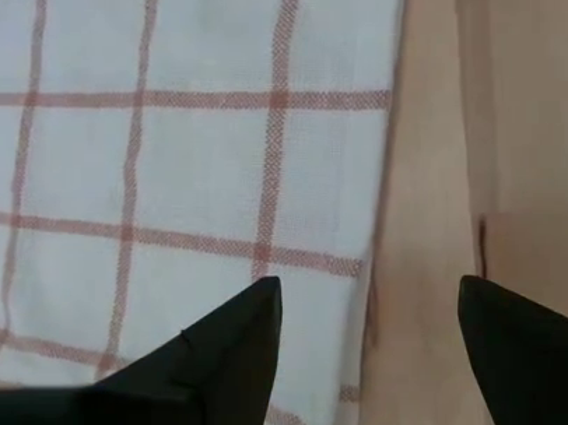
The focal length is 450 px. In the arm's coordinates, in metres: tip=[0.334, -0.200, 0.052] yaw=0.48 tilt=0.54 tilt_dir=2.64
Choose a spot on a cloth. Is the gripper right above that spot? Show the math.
Cloth: at (136, 108)
Where the gripper would land: (413, 289)
Error right in the picture ≈ -0.125 m
Error up in the picture ≈ 0.081 m
Picture right, in the arm's axes = (cos(yaw), sin(yaw)) = (cos(0.48), sin(0.48)) = (0.887, 0.462)
Picture up, in the arm's axes = (-sin(yaw), cos(yaw)) = (-0.462, 0.887)
Move = error right * picture right + error up * picture up = -0.125 * (0.887, 0.462) + 0.081 * (-0.462, 0.887) = (-0.148, 0.014) m
New position = tip + move = (0.334, -0.200) + (-0.148, 0.014) = (0.186, -0.186) m
Length of the move = sqrt((-0.148)^2 + 0.014^2) = 0.149 m
Lined up (within 0.02 m)? 0.149 >= 0.02, so no
